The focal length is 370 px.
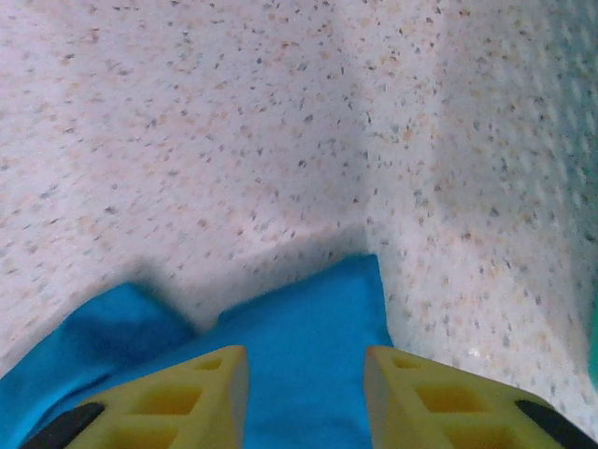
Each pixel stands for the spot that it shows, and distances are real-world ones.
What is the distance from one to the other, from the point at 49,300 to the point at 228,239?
8.2 centimetres

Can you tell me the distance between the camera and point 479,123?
147 millimetres

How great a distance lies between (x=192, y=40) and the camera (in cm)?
14.9

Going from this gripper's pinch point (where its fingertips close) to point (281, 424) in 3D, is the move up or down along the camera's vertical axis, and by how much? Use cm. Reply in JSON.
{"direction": "down", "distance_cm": 4.1}

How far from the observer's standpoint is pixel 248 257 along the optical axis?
0.151m

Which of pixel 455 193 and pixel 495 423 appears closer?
pixel 495 423

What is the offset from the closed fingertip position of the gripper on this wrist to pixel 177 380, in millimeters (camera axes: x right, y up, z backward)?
(-26, 5, 21)

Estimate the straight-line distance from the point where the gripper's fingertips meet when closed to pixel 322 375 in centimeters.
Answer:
5.2

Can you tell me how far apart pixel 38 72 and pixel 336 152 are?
0.129 meters

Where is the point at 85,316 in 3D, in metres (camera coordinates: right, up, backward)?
(-0.087, -0.036, -0.146)

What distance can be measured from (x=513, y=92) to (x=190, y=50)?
13.3 centimetres

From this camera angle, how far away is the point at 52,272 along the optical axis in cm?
15.4

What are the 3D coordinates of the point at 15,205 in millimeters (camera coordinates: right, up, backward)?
(-121, 10, -153)

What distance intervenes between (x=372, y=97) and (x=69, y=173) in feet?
0.426

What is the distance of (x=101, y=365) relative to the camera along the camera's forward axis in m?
0.141

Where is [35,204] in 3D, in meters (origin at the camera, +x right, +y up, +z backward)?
(-0.112, 0.010, -0.153)

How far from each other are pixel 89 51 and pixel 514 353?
0.216 m

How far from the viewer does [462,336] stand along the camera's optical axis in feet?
0.492

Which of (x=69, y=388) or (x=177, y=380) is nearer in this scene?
(x=177, y=380)

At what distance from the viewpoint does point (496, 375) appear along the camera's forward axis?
150mm

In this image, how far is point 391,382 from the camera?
7.0 centimetres

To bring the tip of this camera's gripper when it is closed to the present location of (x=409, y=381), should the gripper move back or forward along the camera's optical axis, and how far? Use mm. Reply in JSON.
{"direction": "back", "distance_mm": 22}

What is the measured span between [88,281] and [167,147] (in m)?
0.066

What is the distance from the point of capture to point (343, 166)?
0.490 feet

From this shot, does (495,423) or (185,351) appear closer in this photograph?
(495,423)
